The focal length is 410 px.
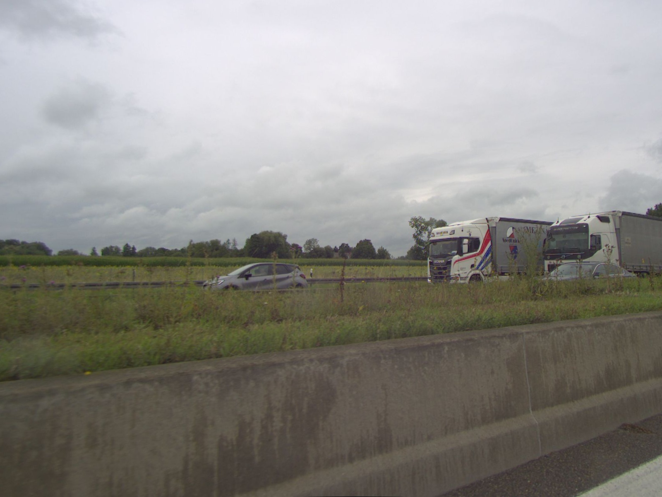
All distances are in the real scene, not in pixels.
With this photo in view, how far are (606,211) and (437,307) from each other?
20392mm

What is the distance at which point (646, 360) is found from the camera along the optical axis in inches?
155

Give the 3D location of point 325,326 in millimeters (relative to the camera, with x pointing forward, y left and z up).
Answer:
(3203, 35, -585)

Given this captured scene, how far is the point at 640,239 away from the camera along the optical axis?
21.0 m

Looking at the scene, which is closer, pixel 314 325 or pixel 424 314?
pixel 314 325

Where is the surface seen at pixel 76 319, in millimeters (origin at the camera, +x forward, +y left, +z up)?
(3526, 2103, -565)

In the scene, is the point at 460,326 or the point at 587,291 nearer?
the point at 460,326

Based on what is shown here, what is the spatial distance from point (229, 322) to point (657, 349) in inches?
171

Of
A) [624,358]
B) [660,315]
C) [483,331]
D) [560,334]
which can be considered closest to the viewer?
[483,331]

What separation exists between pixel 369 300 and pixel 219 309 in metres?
1.61

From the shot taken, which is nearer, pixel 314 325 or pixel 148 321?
pixel 314 325

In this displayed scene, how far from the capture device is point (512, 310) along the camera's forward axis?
3.82m

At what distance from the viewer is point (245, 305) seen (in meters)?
4.45

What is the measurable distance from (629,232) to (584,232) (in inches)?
119

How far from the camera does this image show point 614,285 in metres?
6.82

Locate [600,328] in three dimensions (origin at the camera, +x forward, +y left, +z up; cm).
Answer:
(363, -251, -72)

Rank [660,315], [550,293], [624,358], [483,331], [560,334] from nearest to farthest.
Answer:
1. [483,331]
2. [560,334]
3. [624,358]
4. [660,315]
5. [550,293]

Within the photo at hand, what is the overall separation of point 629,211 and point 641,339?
834 inches

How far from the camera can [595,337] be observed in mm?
3548

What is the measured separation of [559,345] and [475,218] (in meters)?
19.8

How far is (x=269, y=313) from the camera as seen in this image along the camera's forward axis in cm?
407

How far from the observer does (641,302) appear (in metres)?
4.45

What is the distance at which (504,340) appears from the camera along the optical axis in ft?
9.97
